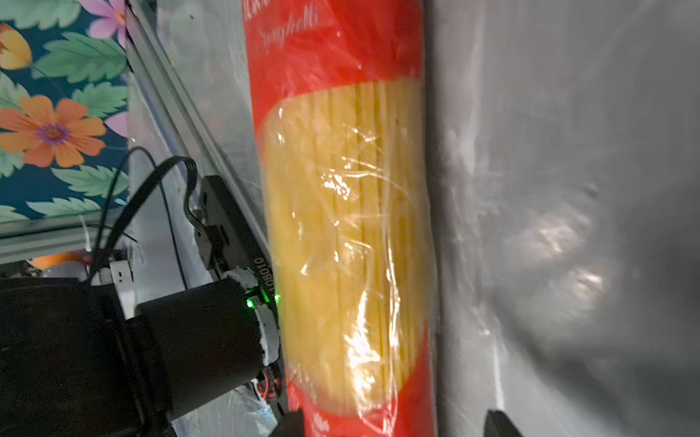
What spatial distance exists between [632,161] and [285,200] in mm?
109

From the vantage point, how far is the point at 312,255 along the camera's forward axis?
129 millimetres

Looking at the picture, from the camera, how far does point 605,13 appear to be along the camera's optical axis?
7.5cm

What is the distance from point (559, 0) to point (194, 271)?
34.4 centimetres

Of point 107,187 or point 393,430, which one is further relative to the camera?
point 107,187

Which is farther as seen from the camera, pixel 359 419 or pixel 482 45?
pixel 359 419

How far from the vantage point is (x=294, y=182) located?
0.130 m

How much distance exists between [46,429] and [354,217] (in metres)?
0.139

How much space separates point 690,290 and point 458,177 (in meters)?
0.065

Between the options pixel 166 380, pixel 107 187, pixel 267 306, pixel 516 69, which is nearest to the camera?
pixel 516 69

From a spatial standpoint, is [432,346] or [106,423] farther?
[106,423]

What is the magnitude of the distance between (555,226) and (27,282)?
213 millimetres

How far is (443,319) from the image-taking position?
128 millimetres

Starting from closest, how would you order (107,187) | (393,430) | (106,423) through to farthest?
1. (393,430)
2. (106,423)
3. (107,187)

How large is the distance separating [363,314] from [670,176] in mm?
91

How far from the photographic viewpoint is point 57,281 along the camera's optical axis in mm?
175

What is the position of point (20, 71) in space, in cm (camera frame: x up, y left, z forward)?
(12.8, 30.5, 37.1)

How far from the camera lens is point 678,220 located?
70 mm

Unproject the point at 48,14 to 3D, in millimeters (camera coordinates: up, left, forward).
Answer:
(170, 265, 351)

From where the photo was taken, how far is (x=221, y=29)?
0.225m

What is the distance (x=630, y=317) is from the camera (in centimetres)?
7.9

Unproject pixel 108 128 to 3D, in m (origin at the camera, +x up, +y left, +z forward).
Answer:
(0.098, 0.279, 0.449)

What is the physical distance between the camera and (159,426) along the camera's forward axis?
174mm
